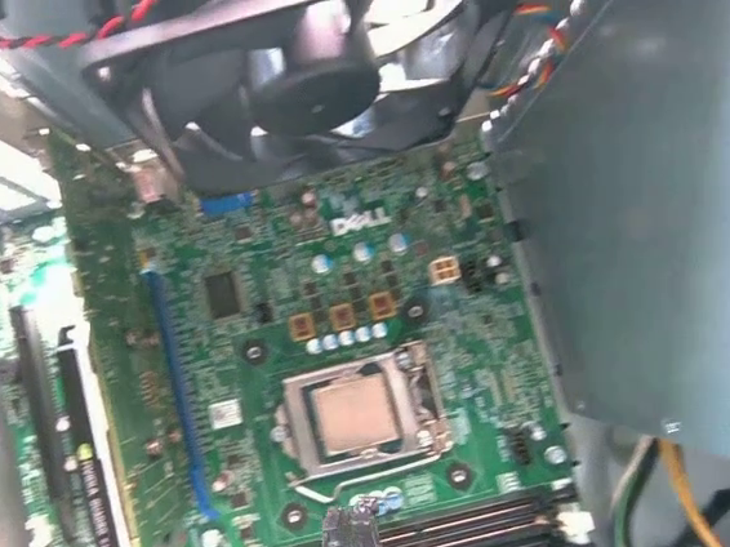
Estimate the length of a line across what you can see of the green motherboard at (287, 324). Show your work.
Physical size ≈ 24.3 cm
Endpoints: (3, 395), (516, 268)
Apparent size = √((516 - 3)² + (395 - 268)²) = 528 px
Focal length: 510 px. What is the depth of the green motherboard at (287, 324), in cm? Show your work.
Distance = focal length × physical size / apparent size = 510 × 24.3 / 528 = 23.5 cm
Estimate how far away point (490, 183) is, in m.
0.234
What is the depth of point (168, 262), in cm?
23.8
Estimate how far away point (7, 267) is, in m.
0.239
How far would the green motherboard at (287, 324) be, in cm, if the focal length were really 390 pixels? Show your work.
Distance = focal length × physical size / apparent size = 390 × 24.3 / 528 = 17.9 cm
